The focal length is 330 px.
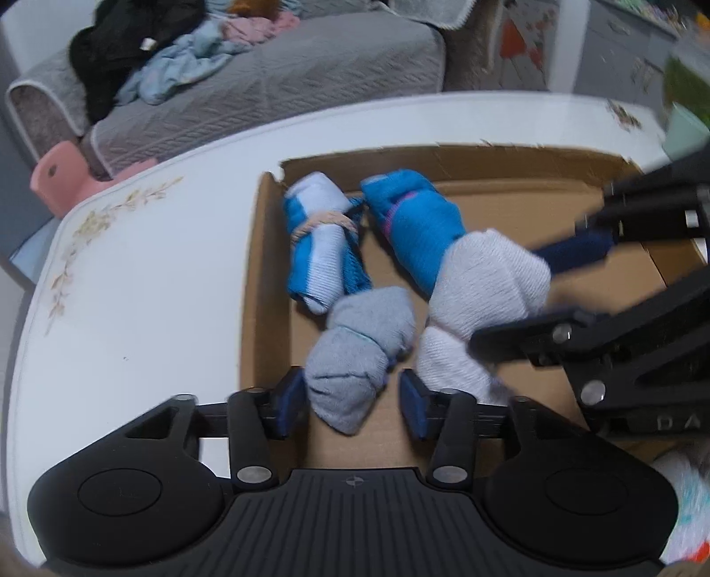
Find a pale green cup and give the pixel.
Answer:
(685, 128)

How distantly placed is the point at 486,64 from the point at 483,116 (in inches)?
34.18

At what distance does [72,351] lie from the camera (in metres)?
0.207

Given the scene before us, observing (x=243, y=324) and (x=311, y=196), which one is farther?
(x=311, y=196)

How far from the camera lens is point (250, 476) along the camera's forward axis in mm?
61

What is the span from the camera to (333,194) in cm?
20.1

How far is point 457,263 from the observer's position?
141 millimetres

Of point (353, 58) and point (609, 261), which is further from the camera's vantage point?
point (353, 58)

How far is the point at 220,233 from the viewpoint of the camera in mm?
255

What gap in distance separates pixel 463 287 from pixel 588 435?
83 mm

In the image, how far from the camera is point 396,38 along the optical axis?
0.751 metres

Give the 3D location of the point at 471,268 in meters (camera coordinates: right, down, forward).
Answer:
(0.049, -0.014, 0.135)

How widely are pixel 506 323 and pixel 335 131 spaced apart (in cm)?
29.0

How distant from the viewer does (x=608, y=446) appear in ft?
0.195

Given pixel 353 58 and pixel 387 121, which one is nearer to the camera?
pixel 387 121

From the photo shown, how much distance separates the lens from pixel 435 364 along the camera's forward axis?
0.143 meters

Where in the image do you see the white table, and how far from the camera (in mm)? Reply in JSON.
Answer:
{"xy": [132, 289], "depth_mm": 234}

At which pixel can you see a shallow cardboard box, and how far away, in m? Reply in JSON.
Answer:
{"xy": [266, 248], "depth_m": 0.180}

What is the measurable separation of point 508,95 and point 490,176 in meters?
0.254

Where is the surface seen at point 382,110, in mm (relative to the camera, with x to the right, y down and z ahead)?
(31, -223, 341)
